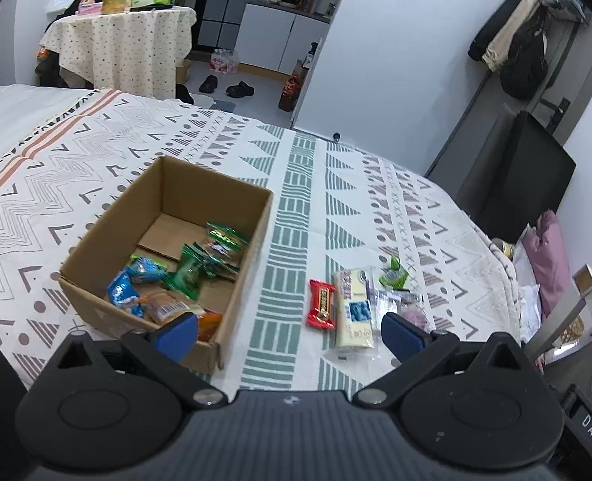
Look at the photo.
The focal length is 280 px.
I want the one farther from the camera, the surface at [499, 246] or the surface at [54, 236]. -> the surface at [499, 246]
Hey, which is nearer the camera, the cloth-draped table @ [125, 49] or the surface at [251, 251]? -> the surface at [251, 251]
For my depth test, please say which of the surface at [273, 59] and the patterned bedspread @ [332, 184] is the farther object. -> the surface at [273, 59]
